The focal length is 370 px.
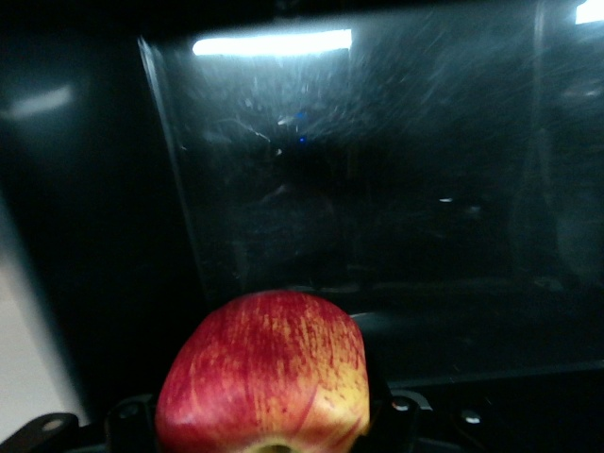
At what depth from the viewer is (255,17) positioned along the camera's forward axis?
15.9 cm

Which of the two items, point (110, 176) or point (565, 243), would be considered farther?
point (565, 243)

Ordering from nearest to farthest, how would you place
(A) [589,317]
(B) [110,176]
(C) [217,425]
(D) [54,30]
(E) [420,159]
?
(C) [217,425], (D) [54,30], (B) [110,176], (E) [420,159], (A) [589,317]

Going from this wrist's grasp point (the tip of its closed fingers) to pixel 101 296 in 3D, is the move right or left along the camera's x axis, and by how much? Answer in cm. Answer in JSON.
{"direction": "left", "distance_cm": 6.8}

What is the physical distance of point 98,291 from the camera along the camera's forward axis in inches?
5.46

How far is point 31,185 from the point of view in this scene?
11.2 cm

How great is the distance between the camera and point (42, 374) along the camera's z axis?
0.759 ft

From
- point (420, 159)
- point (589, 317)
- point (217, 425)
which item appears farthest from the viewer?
point (589, 317)

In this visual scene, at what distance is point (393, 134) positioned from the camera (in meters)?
0.175

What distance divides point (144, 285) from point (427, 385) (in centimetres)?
17.3

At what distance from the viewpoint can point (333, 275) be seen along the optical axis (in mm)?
201

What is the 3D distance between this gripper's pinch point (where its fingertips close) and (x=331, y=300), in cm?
5.5

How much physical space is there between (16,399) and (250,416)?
22.8 centimetres

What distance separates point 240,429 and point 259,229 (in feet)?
0.352

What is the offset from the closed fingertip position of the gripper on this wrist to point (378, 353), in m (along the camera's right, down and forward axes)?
(0.055, 0.012, 0.056)

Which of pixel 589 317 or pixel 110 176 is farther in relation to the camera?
pixel 589 317

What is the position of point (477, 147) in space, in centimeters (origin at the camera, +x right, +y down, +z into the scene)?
(8.4, -4.0, 17.7)

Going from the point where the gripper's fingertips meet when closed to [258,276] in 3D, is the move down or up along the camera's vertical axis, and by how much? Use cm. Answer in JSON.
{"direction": "up", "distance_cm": 3.7}

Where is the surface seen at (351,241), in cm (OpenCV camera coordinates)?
(2.5, 0.6, 19.4)

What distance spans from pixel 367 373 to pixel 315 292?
3.03 inches

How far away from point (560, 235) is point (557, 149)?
46mm

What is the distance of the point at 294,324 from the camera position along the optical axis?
128mm

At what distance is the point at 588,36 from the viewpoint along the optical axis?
0.525 ft

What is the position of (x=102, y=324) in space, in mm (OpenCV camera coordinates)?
(-78, 36, 139)

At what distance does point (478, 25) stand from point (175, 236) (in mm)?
174

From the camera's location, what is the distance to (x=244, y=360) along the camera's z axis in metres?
0.112

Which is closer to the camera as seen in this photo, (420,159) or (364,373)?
(364,373)
